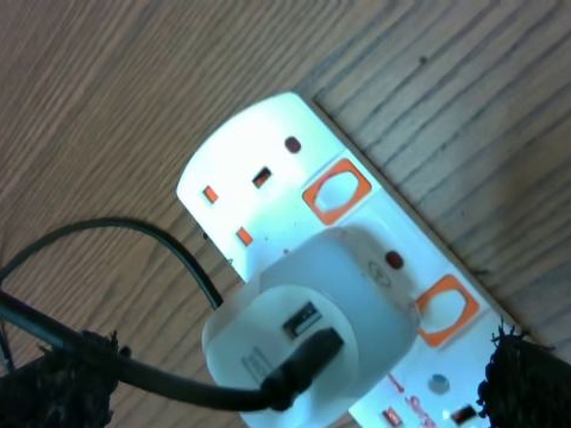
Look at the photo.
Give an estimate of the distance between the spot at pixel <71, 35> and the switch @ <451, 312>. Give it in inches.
roughly 9.1 inches
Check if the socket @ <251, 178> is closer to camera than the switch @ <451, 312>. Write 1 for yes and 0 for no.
0
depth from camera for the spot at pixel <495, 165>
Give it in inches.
roughly 5.3 inches
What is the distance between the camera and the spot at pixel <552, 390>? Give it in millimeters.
roughly 69 millimeters
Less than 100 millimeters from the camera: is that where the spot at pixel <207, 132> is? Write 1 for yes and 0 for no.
0
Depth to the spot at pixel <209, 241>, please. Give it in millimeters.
roughly 192 millimeters
